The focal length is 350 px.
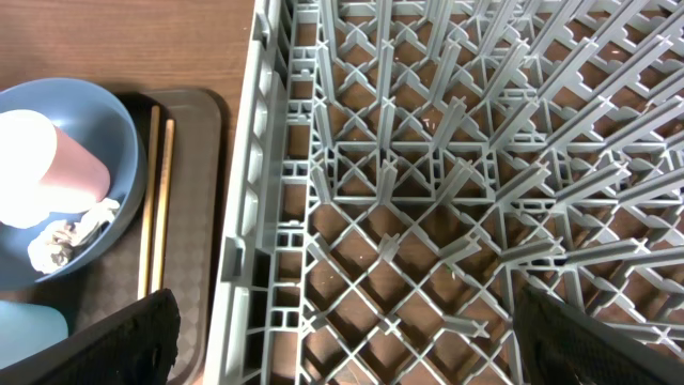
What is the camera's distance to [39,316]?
290 millimetres

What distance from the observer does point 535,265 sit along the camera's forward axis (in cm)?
29.3

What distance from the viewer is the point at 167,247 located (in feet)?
1.084

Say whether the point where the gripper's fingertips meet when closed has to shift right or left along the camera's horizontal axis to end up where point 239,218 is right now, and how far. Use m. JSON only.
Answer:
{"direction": "left", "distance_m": 0.068}

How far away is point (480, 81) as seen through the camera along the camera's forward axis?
0.353 meters

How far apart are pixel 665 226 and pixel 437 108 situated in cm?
21.8

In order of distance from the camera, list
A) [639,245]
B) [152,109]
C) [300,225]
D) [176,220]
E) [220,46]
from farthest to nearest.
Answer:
[220,46] → [152,109] → [176,220] → [300,225] → [639,245]

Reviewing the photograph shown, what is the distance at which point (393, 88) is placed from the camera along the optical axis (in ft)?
1.177

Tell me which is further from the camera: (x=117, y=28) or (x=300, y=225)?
(x=117, y=28)

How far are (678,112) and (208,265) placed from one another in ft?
1.311

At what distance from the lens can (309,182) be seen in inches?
12.81

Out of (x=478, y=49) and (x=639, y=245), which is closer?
(x=639, y=245)

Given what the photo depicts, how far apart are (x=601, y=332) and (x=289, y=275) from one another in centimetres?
27.0

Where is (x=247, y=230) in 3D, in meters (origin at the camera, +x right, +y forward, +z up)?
(-0.067, 0.255, -0.029)

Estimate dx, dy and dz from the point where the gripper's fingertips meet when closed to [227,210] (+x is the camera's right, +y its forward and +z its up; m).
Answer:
(-0.075, 0.139, 0.022)

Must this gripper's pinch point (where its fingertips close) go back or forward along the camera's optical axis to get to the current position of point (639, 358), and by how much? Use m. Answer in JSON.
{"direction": "back", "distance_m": 0.036}

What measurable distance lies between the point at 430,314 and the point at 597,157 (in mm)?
217

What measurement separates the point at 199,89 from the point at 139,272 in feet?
0.664

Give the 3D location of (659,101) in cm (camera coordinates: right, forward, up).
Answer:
(31.2, 33.3, 8.7)

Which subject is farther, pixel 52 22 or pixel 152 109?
pixel 52 22

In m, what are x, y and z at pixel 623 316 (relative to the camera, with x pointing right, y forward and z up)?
(0.234, 0.282, -0.102)

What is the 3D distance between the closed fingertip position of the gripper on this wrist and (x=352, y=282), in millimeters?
201

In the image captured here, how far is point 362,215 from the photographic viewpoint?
30.6 centimetres

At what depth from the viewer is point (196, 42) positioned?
40.7 centimetres

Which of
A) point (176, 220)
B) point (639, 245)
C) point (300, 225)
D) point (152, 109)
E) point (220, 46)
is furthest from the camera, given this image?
point (220, 46)

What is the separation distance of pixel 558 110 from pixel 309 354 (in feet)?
1.069

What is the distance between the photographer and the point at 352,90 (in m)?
0.367
